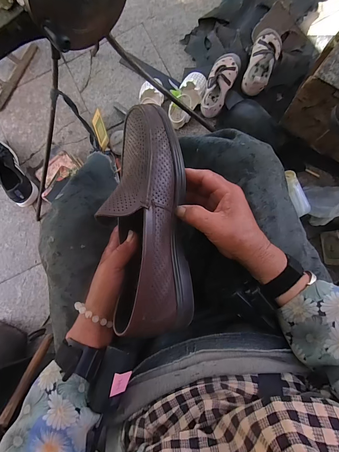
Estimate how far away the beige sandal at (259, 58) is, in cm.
73.0
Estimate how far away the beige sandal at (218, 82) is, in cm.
74.0
